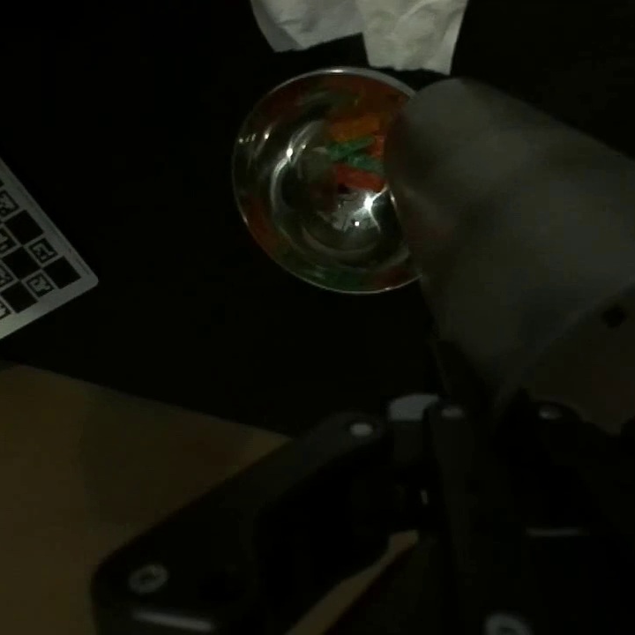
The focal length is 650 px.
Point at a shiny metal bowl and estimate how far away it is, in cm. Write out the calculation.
Position in the image: (324, 227)
Opposite edges: (321, 71), (324, 288)
Size in pixels = sqrt((324 - 321)^2 + (288 - 71)^2) = 217 px
Actual size ≈ 11.6 cm
Distance = focal length * actual size / size in pixels = 650 * 11.6 / 217 = 34.7 cm
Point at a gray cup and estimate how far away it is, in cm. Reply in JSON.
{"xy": [567, 241], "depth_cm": 13.5}
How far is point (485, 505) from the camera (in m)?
0.09
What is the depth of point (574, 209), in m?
0.14
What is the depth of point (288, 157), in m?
0.34
